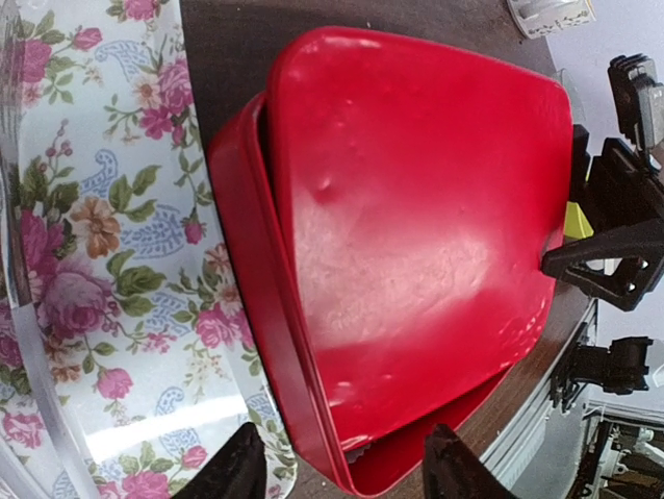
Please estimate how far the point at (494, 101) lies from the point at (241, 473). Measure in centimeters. 16.8
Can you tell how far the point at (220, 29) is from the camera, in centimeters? 15.6
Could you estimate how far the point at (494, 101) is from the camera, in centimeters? 13.6
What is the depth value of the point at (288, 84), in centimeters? 9.8
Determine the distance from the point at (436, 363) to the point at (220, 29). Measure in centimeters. 20.5
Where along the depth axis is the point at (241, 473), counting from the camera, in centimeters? 7.6
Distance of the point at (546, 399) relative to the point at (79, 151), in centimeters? 59.0
